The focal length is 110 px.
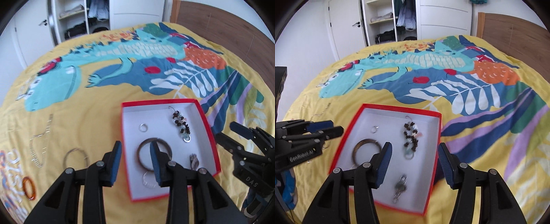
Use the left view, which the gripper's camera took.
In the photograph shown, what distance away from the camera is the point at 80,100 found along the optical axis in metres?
0.280

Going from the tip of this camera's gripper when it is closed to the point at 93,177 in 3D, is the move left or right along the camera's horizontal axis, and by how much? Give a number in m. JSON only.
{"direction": "left", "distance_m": 0.029}

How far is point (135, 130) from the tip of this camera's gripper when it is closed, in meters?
0.109

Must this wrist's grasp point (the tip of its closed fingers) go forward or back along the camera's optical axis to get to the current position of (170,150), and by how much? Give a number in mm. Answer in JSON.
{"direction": "forward", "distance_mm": 77}

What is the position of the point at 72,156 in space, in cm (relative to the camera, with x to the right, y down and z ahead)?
(-14.7, 9.4, 20.0)

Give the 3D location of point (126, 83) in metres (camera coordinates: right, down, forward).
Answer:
(-0.031, -0.102, 0.317)

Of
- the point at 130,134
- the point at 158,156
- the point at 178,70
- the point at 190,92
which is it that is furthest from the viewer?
the point at 178,70

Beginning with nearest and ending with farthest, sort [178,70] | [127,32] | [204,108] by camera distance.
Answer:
[204,108]
[178,70]
[127,32]

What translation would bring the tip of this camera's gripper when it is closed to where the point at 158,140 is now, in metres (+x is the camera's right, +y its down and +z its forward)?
(0.048, 0.019, 0.092)

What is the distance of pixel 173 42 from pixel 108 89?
56.3 centimetres

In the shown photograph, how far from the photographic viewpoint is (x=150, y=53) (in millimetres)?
449

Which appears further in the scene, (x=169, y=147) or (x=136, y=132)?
(x=136, y=132)

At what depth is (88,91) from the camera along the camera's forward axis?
29.9 centimetres

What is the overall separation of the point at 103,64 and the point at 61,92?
7.97 inches

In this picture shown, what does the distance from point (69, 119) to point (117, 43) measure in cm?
53.5

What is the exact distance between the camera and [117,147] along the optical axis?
101 mm

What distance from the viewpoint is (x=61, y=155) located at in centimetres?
19.7

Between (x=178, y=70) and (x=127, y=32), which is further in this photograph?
(x=127, y=32)

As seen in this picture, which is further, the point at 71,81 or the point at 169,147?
the point at 71,81

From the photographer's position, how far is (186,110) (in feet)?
0.897

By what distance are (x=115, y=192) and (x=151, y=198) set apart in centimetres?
7.3

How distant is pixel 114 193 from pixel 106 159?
143 mm

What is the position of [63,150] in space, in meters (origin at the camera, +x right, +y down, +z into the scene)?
(-0.178, 0.083, 0.205)

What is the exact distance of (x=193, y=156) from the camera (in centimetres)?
20.3

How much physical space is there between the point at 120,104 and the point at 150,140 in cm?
12.1

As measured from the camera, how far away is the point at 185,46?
1.609ft

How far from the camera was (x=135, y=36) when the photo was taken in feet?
2.016
